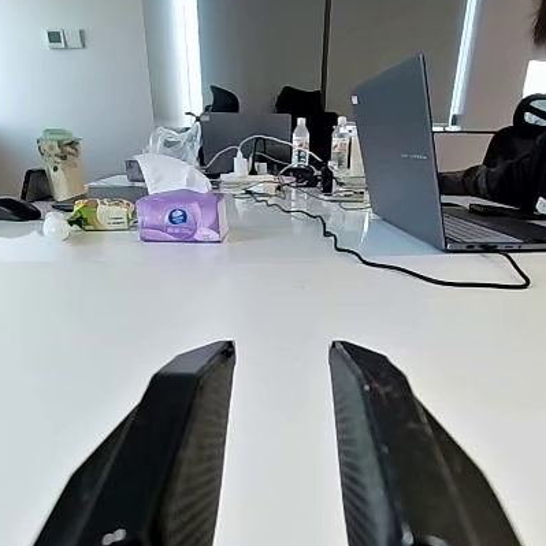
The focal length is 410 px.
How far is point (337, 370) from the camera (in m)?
0.10
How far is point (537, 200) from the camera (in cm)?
99.2
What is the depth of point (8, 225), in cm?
72.0
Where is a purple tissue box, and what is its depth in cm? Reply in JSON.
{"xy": [192, 216], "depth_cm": 60.7}
